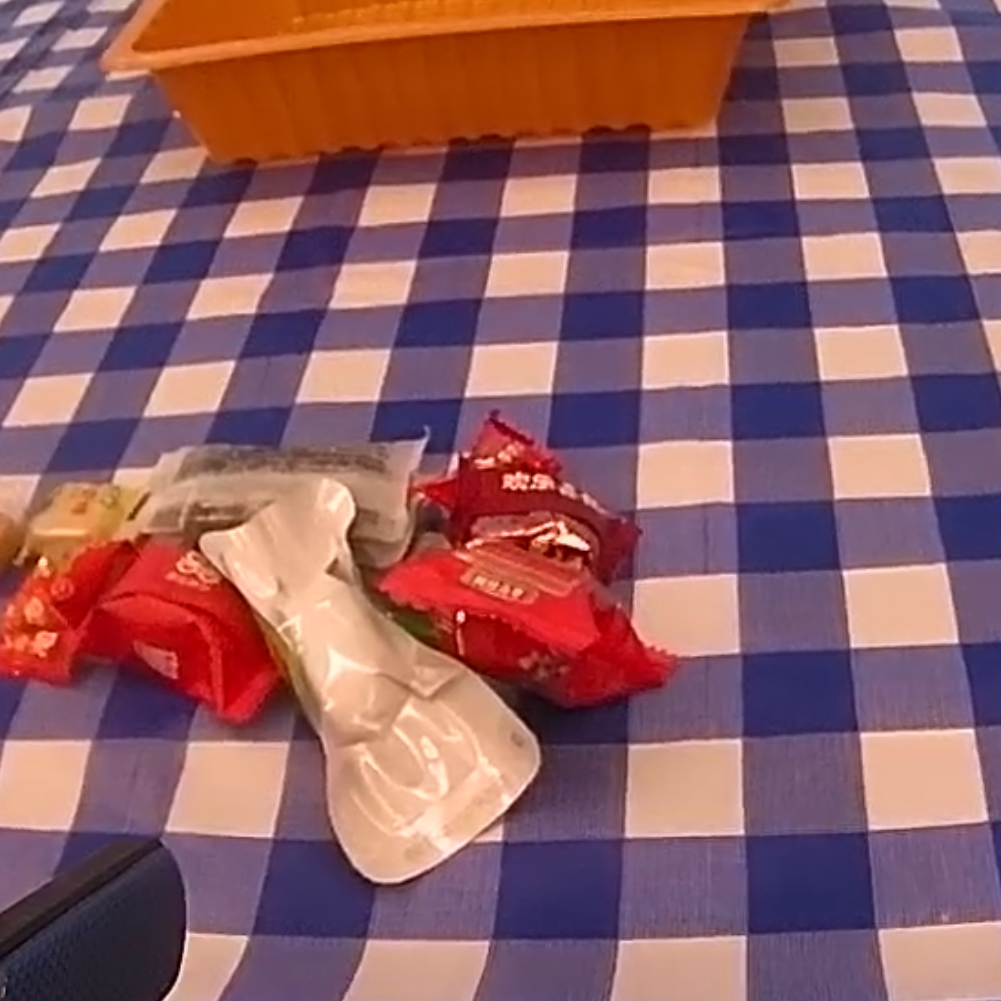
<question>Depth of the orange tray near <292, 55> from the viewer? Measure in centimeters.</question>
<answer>50.3</answer>
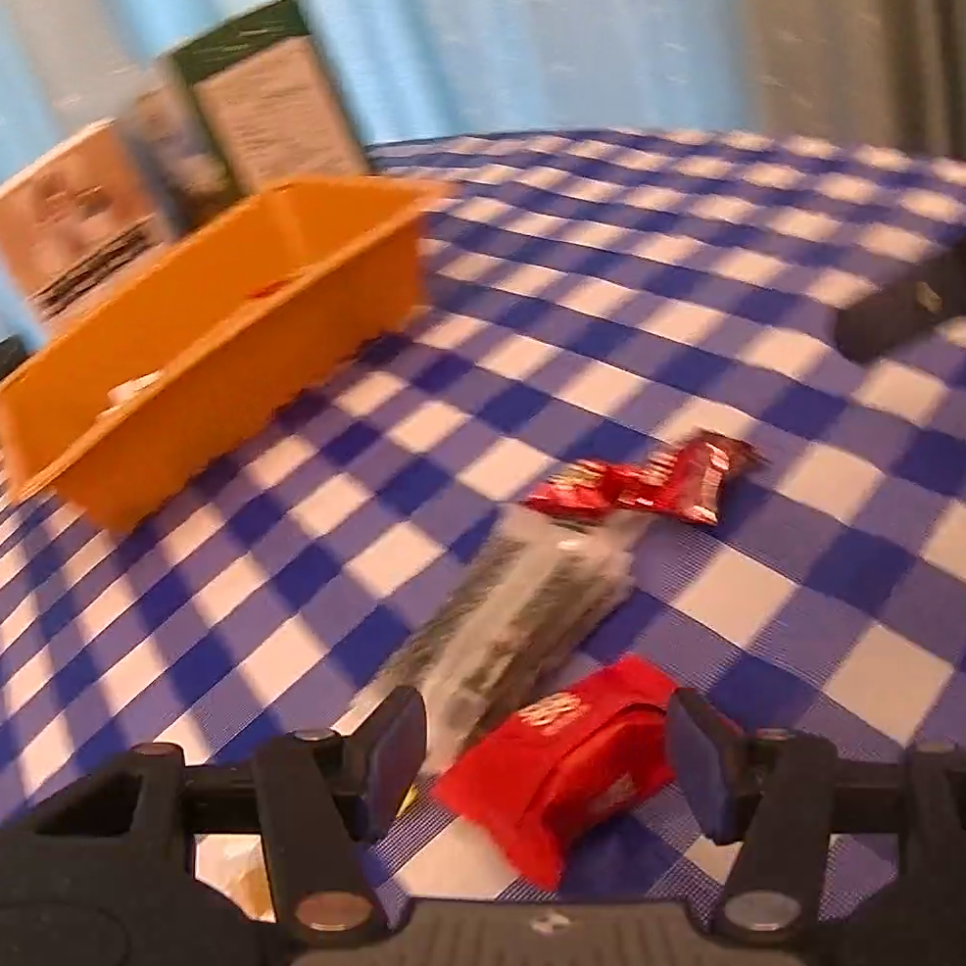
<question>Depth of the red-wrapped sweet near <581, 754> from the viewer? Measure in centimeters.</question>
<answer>16.1</answer>
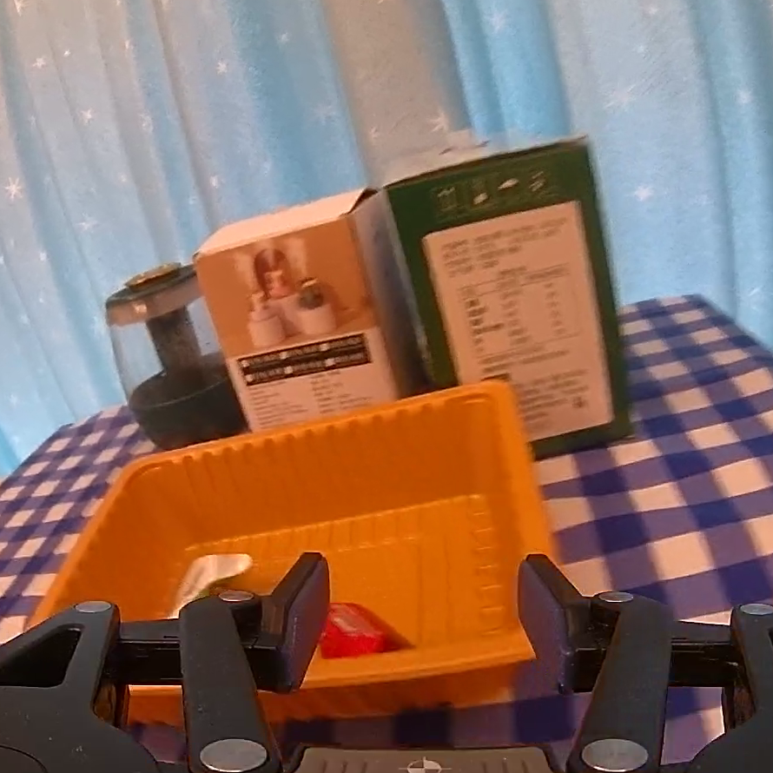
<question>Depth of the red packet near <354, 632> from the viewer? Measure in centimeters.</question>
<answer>26.6</answer>
